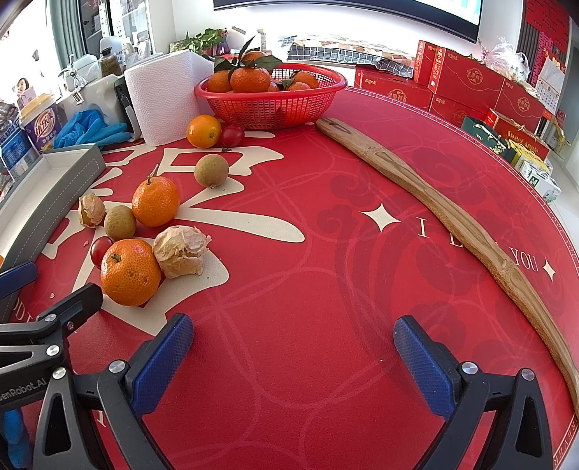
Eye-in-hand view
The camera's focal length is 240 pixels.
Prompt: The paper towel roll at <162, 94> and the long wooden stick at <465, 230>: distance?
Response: 294 mm.

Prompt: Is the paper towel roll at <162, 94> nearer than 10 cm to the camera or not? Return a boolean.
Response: False

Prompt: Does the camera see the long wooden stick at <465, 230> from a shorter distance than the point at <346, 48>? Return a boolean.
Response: True

